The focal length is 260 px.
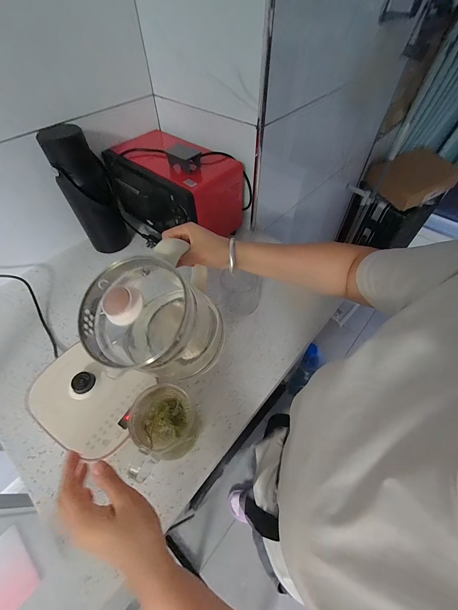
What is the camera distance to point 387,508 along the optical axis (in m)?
0.175

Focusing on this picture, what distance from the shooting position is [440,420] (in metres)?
0.173

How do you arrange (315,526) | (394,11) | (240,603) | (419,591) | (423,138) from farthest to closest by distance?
1. (423,138)
2. (240,603)
3. (394,11)
4. (315,526)
5. (419,591)

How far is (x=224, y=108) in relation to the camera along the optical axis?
22.84 inches

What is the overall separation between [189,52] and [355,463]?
0.794 m

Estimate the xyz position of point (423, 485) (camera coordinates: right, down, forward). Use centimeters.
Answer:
(12.0, 11.1, 15.8)

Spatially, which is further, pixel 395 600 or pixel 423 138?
pixel 423 138

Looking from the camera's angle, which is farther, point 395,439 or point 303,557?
point 303,557

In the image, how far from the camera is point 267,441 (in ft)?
1.523

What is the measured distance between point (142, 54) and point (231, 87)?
0.312 metres

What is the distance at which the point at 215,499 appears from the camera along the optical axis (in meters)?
1.143

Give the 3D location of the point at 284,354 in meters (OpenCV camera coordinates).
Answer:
(0.116, 0.103, 0.537)

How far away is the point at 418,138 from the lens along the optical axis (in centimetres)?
143.2

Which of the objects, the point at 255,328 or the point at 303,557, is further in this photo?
the point at 255,328

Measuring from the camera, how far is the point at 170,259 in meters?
0.338

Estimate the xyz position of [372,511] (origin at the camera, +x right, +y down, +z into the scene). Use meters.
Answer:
(0.102, 0.146, 0.181)

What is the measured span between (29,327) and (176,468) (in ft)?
1.494

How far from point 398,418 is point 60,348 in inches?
23.98

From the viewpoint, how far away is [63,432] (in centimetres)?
42.2

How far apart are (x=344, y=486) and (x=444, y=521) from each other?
7.3cm

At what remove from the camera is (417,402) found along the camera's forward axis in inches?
7.62

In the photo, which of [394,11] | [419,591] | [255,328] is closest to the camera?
[419,591]

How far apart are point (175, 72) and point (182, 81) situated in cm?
2.4
